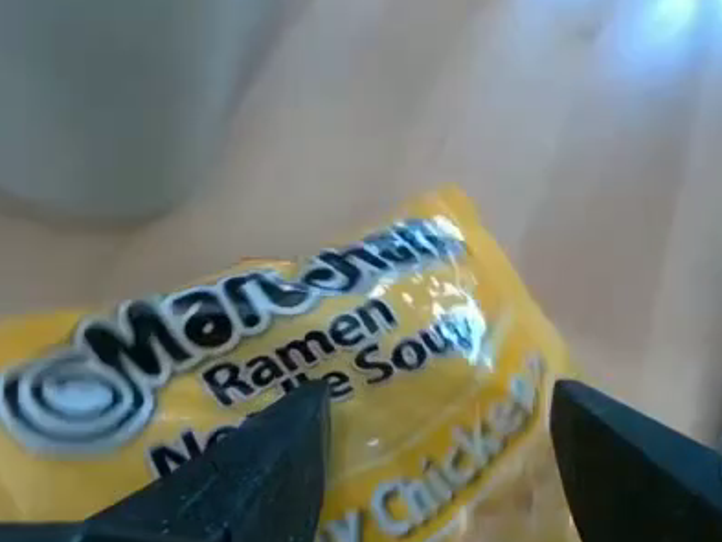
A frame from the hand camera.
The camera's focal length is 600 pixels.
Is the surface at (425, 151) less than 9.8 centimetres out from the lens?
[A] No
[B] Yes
A
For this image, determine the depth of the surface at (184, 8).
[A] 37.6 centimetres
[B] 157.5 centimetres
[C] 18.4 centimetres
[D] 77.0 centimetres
C
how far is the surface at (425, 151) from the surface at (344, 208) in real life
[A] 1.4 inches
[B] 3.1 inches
A
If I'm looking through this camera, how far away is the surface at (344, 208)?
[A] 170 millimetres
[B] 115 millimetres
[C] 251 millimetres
A
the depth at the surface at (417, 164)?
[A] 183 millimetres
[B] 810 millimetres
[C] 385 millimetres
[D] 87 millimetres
A
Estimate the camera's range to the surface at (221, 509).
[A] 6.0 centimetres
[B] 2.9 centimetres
A
